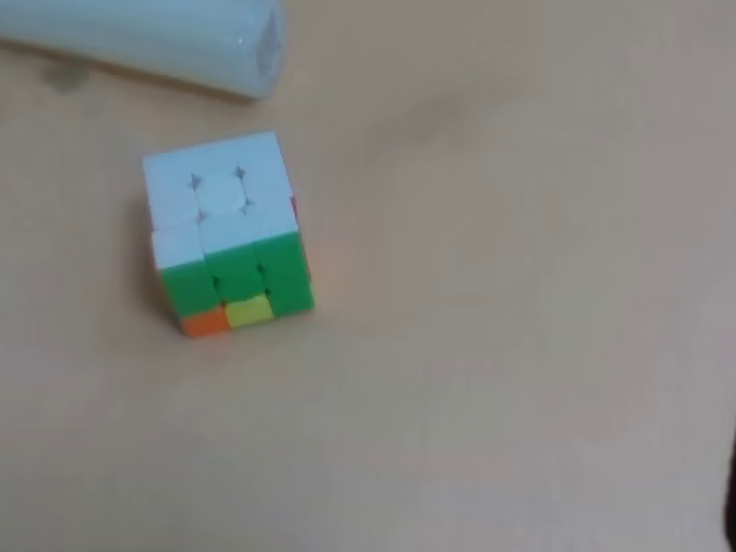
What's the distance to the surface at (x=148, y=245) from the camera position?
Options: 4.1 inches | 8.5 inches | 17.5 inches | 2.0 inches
17.5 inches
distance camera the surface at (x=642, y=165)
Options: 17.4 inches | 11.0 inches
17.4 inches
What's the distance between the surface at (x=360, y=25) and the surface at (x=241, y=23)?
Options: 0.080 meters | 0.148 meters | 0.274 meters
0.080 meters
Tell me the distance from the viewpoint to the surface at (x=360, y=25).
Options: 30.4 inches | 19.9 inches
19.9 inches
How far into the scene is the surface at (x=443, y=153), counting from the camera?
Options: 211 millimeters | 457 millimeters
457 millimeters
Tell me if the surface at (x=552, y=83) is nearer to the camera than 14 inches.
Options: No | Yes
No
